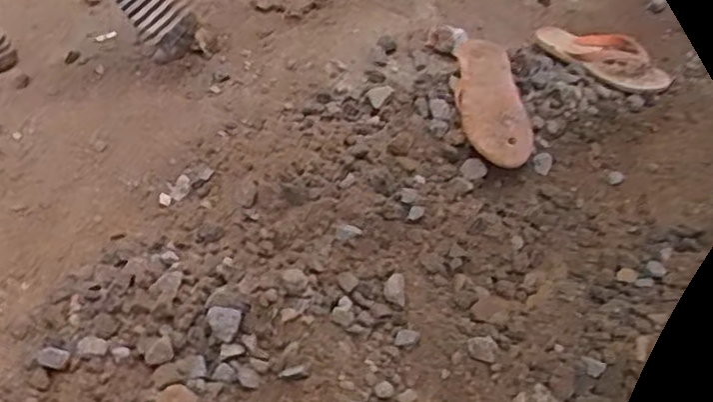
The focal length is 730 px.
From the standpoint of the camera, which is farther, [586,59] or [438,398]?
[586,59]

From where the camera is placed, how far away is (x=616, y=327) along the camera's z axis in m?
0.830

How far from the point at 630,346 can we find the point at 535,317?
12.9 centimetres

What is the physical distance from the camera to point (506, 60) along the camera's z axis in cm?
108.8

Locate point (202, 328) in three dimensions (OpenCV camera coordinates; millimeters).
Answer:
(-174, 144, 823)

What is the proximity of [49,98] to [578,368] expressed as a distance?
91.5 cm

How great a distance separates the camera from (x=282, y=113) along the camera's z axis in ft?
3.673

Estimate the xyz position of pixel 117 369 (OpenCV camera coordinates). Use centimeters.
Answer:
(-27.0, 19.0, 82.4)

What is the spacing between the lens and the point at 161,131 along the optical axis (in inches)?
43.80

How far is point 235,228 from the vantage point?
0.931m

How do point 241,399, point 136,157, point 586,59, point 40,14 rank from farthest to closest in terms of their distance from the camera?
1. point 40,14
2. point 586,59
3. point 136,157
4. point 241,399

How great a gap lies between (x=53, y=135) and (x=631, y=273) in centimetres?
85.4

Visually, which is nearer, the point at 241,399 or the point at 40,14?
the point at 241,399

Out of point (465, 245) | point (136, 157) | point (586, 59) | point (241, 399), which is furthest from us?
point (586, 59)

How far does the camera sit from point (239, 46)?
126.3cm

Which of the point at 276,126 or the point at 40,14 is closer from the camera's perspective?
the point at 276,126

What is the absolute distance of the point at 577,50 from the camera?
1.197 meters

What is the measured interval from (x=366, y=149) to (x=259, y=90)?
0.899 feet

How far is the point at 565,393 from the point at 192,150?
2.028 feet

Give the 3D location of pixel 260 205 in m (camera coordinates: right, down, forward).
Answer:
(-0.124, 0.006, 0.942)

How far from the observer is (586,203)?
1.018m

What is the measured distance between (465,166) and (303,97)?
303mm

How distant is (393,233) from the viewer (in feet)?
3.054
